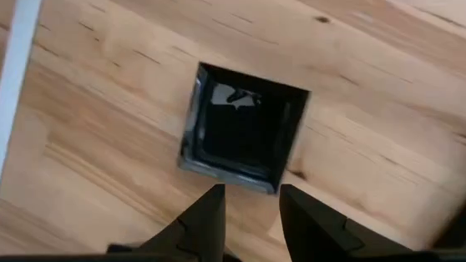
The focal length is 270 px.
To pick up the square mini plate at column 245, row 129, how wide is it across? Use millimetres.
Just about 67 mm.

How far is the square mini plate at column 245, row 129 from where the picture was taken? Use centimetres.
I'd estimate 16.5 cm.

